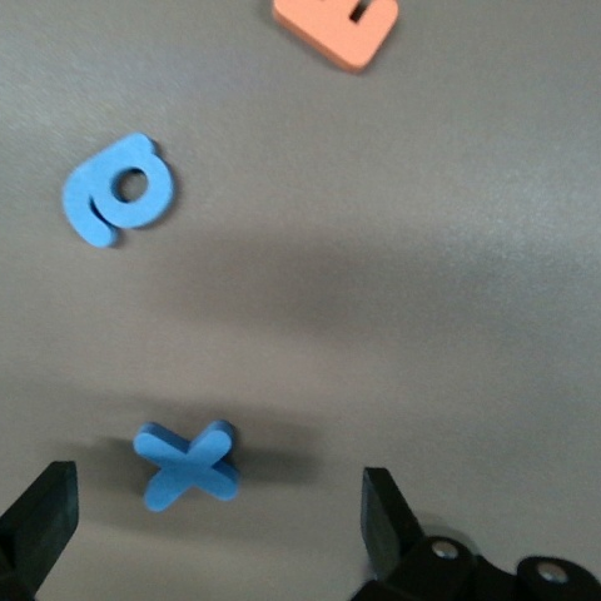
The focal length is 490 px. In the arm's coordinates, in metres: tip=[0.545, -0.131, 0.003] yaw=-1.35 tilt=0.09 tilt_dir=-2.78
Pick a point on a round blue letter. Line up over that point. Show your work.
Round blue letter: at (118, 188)
Going straight down, the gripper lands at: (220, 489)
Gap right in the picture ≈ -0.029 m
Gap up in the picture ≈ 0.100 m
Picture right, in the arm's axes = (cos(yaw), sin(yaw)) = (cos(-1.35), sin(-1.35)) = (0.219, -0.976)
Picture up, in the arm's axes = (-sin(yaw), cos(yaw)) = (0.976, 0.219)
Move = gap right × picture right + gap up × picture up = -0.029 × (0.219, -0.976) + 0.100 × (0.976, 0.219) = (0.091, 0.050) m
New position = tip + move = (0.545, -0.131) + (0.091, 0.050) = (0.636, -0.081) m
Distance to move = √(0.091² + 0.050²) = 0.104 m
Already lined up (within 0.02 m)? 0.104 ≥ 0.02, so no
